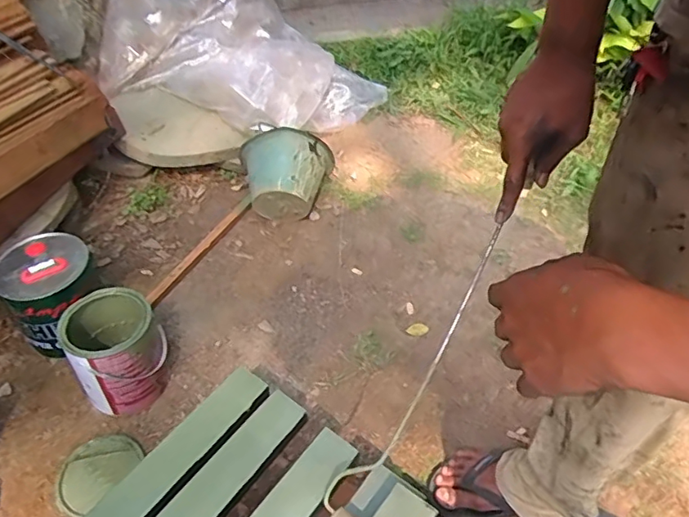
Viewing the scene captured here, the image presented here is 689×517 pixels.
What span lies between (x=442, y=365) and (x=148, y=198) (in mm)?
920

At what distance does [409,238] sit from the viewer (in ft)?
4.683

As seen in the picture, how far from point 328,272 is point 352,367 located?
0.283m

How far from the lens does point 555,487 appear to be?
2.583ft

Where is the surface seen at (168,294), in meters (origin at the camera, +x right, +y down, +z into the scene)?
(-0.420, 0.087, 1.250)

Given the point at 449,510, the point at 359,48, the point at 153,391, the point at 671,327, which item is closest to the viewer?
the point at 671,327

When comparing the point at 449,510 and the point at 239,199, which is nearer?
the point at 449,510

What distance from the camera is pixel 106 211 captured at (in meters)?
1.420

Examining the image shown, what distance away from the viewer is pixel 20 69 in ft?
3.768

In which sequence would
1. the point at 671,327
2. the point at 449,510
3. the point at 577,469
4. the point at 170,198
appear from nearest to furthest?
the point at 671,327
the point at 577,469
the point at 449,510
the point at 170,198

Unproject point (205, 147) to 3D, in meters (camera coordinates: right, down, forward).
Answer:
(-0.410, -0.326, 1.551)

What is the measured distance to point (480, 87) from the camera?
1957 millimetres

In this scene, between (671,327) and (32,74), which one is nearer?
(671,327)

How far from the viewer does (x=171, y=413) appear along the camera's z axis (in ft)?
3.406

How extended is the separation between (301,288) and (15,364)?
647 millimetres

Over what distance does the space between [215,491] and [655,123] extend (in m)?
0.615

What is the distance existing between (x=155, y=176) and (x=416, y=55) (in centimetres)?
113.1

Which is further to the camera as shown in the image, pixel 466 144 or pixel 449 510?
pixel 466 144

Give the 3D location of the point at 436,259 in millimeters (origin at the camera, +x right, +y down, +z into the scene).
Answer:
(232, 3, 1376)

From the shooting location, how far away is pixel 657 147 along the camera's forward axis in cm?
49.0

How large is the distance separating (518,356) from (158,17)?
72.98 inches

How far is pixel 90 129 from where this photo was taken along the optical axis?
1.292 metres

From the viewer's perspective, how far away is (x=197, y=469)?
0.674m
